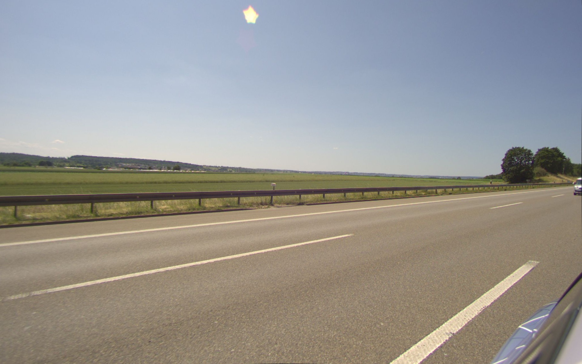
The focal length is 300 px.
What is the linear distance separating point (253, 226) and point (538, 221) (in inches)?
398

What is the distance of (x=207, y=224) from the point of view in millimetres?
9565

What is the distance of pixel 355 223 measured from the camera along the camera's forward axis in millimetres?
10146

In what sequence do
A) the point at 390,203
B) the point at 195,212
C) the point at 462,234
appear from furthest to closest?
the point at 390,203 → the point at 195,212 → the point at 462,234

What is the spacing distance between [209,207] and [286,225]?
4.88m

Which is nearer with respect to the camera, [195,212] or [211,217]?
[211,217]

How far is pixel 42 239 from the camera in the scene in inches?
279

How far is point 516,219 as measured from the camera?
36.4 ft

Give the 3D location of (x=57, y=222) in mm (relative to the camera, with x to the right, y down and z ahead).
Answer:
(-7081, 1298, 9265)

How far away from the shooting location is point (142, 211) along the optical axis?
11.3m

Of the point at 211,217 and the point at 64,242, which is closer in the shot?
the point at 64,242

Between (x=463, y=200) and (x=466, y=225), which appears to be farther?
(x=463, y=200)

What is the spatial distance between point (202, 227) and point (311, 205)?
8252 millimetres

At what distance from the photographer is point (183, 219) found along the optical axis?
10740 millimetres

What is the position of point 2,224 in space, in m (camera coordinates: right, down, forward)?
(-8.11, 1.26, 8.58)

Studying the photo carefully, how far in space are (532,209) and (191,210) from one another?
16528 mm

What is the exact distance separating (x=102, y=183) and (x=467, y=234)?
209 ft

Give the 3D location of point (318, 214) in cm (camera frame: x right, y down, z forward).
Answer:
(128, 142, 1221)

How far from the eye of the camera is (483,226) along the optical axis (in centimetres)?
951

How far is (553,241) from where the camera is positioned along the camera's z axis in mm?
7260

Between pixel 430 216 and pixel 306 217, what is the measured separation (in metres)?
4.96

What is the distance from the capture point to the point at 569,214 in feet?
41.9

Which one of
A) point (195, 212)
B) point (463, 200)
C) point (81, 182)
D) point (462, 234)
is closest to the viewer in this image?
point (462, 234)
